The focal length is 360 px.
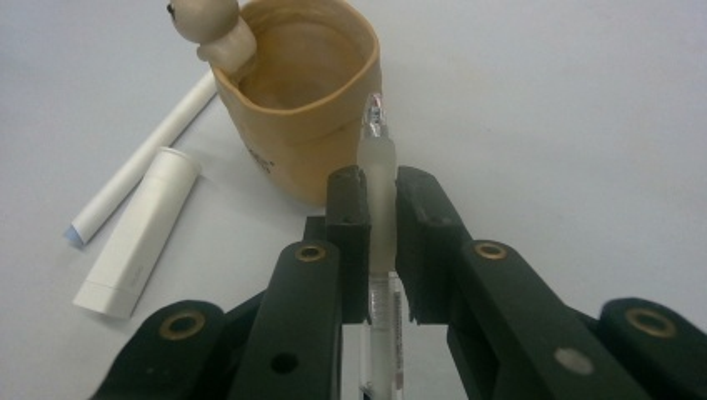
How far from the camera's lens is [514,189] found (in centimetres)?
19.5

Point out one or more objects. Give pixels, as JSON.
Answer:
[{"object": "tan cup", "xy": [300, 92]}, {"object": "clear pen", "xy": [377, 142]}]

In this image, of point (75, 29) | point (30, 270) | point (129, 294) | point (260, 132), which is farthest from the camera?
point (75, 29)

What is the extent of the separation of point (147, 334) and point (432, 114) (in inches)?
7.90

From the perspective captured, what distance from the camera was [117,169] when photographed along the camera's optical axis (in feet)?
0.748

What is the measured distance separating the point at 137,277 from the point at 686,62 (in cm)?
34.1

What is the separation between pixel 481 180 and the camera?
0.199 metres

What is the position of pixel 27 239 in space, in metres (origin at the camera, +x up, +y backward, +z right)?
(-0.023, -0.209, -0.189)

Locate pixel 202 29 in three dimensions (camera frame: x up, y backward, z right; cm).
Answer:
(6.6, -13.9, -5.8)

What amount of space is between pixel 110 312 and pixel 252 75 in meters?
0.132

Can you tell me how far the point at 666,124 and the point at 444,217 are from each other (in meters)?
0.208

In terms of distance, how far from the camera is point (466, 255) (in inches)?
2.85

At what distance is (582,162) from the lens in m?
0.199

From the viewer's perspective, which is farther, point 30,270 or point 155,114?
point 155,114

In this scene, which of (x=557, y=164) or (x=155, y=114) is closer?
(x=557, y=164)

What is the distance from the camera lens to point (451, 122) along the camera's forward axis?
0.721ft

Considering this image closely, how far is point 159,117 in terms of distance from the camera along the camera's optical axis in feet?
0.808

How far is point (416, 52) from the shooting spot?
25.2 centimetres
